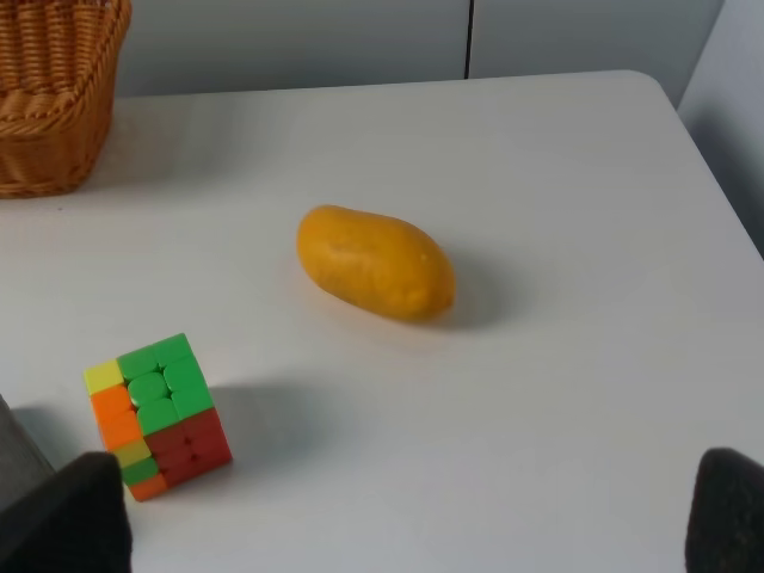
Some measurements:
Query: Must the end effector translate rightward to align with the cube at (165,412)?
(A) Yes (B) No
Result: B
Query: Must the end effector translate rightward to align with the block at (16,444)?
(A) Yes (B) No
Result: B
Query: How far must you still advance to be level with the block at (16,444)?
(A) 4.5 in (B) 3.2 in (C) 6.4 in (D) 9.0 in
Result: D
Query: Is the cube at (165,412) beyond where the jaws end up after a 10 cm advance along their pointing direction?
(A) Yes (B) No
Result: A
